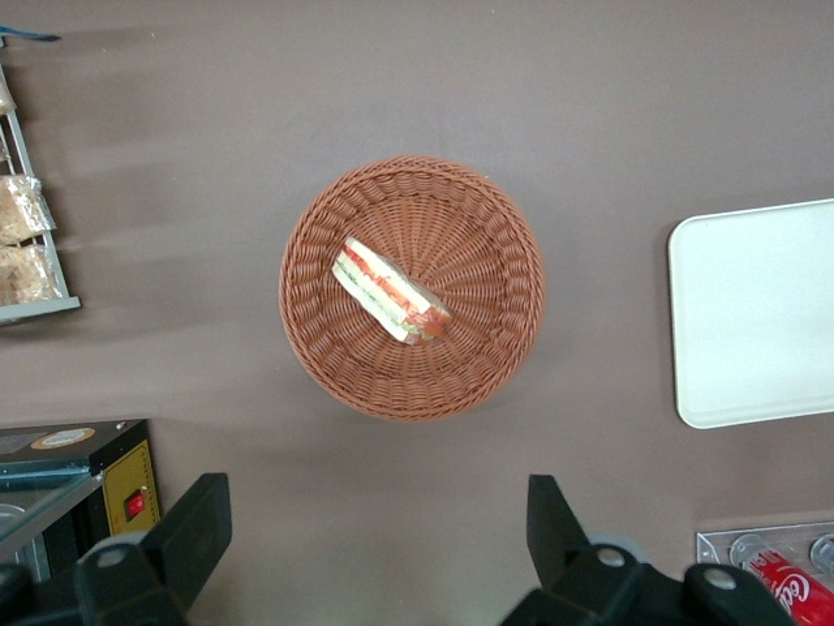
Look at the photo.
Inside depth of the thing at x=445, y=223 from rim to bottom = 44 millimetres
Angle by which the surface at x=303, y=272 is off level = 56 degrees
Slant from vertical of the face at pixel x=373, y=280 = 46 degrees
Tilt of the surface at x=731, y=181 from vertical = 90 degrees
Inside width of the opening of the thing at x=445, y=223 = 275 millimetres
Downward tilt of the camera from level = 82 degrees
